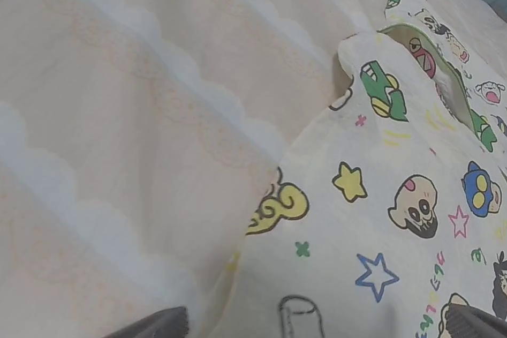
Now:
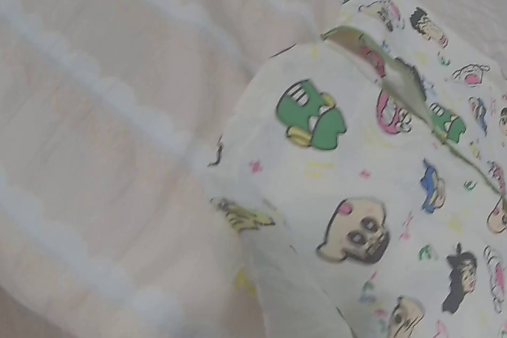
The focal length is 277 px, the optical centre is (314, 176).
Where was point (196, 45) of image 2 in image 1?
[136, 61]
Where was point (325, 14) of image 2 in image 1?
[326, 31]
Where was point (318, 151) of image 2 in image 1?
moved
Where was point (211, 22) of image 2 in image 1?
[165, 30]
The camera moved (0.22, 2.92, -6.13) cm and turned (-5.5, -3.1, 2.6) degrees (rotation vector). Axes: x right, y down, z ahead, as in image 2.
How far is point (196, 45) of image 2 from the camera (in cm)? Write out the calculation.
In image 1: (136, 61)
Lens distortion: too large to triangulate
Depth by eye ≈ 16.5 cm
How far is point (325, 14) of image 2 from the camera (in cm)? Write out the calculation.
In image 1: (326, 31)
Lens distortion: too large to triangulate
Depth by eye ≈ 23.4 cm
